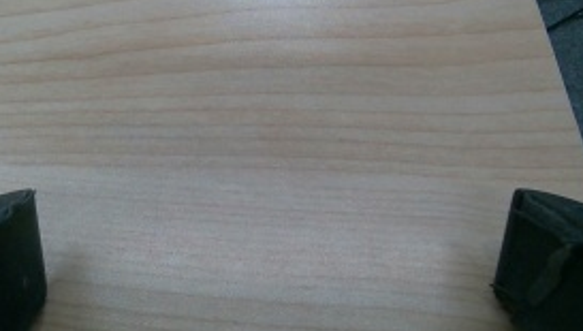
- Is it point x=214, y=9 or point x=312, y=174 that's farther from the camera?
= point x=214, y=9
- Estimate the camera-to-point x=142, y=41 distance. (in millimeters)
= 126
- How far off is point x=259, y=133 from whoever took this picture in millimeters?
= 115
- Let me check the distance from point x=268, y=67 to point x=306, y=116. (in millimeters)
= 18
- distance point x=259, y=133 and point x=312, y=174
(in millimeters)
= 17
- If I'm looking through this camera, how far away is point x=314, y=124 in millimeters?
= 118
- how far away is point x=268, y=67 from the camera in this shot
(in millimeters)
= 125
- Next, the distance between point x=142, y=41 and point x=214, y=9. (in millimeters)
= 23
